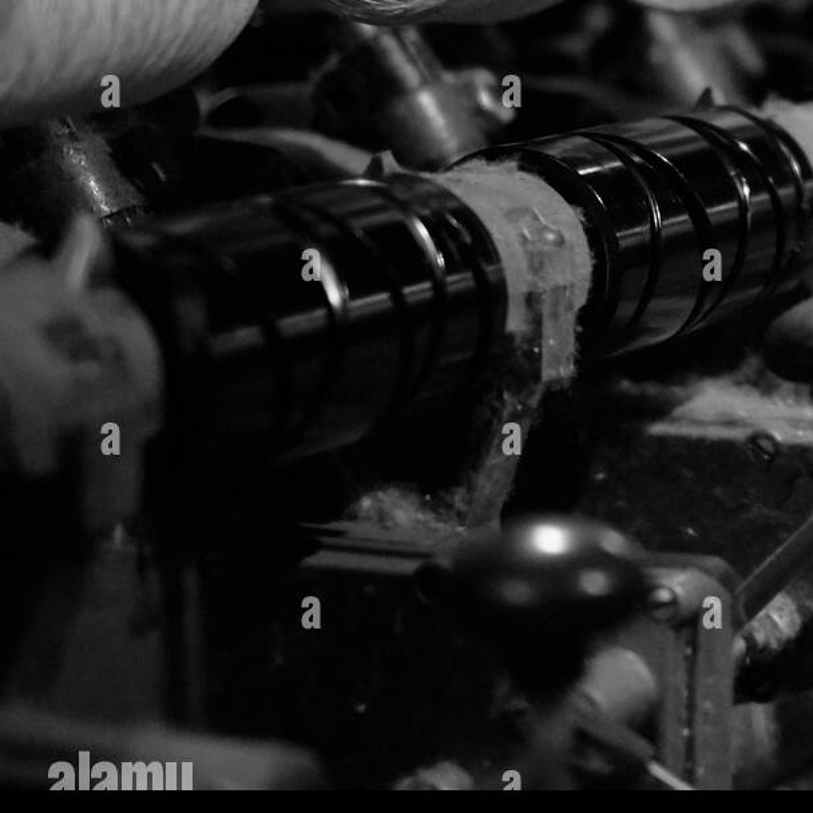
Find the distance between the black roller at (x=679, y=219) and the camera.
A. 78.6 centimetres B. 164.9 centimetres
B
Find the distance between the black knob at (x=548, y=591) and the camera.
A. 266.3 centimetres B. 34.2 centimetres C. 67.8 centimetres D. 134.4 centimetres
D
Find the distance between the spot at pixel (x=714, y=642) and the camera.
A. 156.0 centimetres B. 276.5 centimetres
A
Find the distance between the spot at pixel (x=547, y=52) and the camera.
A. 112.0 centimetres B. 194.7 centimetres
B
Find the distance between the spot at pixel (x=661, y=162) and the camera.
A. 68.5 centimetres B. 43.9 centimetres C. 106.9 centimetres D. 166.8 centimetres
D
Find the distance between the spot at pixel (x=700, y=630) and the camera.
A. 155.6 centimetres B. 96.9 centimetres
A
